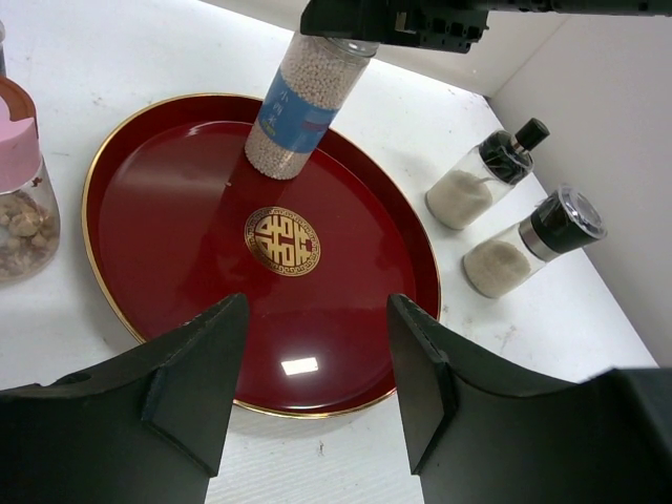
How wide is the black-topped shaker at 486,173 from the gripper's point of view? A grasp on the black-topped shaker at 486,173 requires a jaw opening of about 6.0cm.
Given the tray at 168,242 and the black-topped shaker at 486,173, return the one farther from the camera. Out of the tray at 168,242 and the black-topped shaker at 486,173, the one further from the camera is the black-topped shaker.
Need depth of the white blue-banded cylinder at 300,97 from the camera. Along the camera's viewing axis, the white blue-banded cylinder at 300,97 is 31.4cm out.
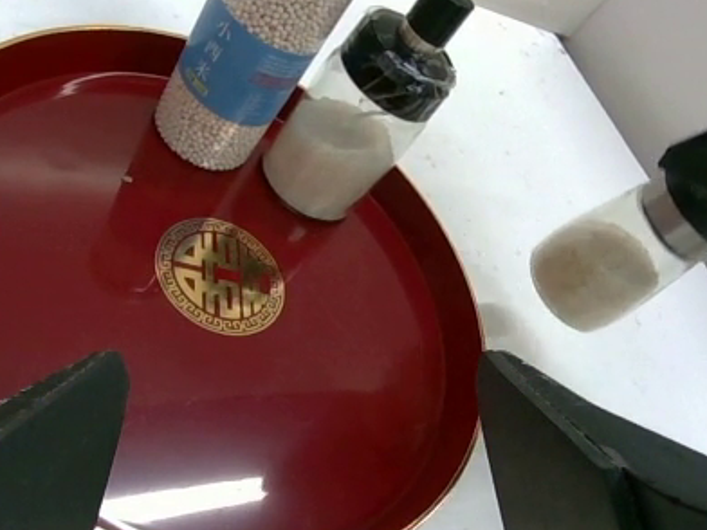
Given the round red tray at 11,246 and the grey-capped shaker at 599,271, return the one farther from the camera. Out of the round red tray at 11,246 and the grey-capped shaker at 599,271, the one further from the camera is the grey-capped shaker.
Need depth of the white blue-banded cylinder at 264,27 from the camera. Along the camera's viewing axis, the white blue-banded cylinder at 264,27 is 32.0cm out.
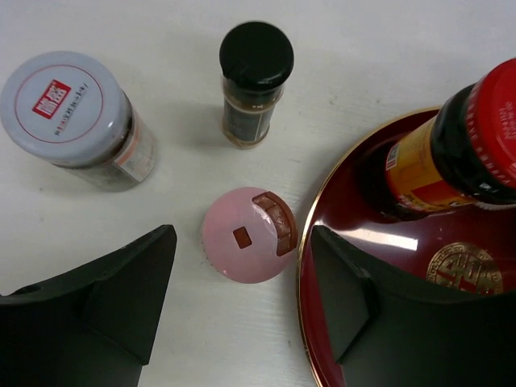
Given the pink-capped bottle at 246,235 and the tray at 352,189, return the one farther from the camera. Out of the pink-capped bottle at 246,235 and the tray at 352,189, the one further from the camera is the tray.
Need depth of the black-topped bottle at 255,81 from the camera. Along the camera's viewing axis, the black-topped bottle at 255,81 is 16.6cm out.
